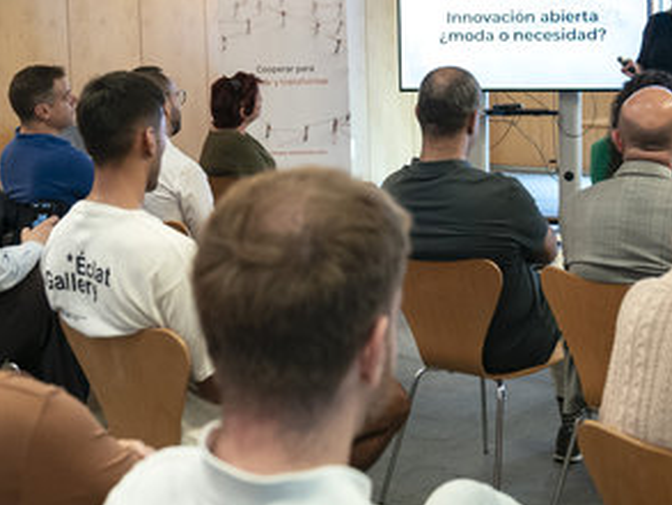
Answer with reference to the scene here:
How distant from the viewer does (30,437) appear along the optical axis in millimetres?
1533

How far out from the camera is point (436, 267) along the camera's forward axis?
10.4 feet

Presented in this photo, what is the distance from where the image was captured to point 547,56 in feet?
24.5

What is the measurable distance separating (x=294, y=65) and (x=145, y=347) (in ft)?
17.0

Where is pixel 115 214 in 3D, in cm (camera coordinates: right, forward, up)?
(-50, 264, 9)

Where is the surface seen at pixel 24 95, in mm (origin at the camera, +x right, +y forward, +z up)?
(-1121, 4168, 580)

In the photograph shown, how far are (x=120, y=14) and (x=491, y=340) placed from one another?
18.3 feet

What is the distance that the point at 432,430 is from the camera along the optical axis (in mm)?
4170

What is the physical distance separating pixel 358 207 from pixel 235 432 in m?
0.23

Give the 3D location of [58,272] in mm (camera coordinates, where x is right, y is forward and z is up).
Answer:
(-635, 2708, -36)

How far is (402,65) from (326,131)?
87 cm

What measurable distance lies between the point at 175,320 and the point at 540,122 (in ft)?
27.9

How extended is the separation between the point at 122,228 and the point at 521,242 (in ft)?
3.89

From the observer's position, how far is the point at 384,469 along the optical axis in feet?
12.5

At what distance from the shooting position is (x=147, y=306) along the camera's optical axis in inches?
103

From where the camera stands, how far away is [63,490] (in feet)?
5.14

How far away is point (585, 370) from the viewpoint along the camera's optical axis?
2910 millimetres
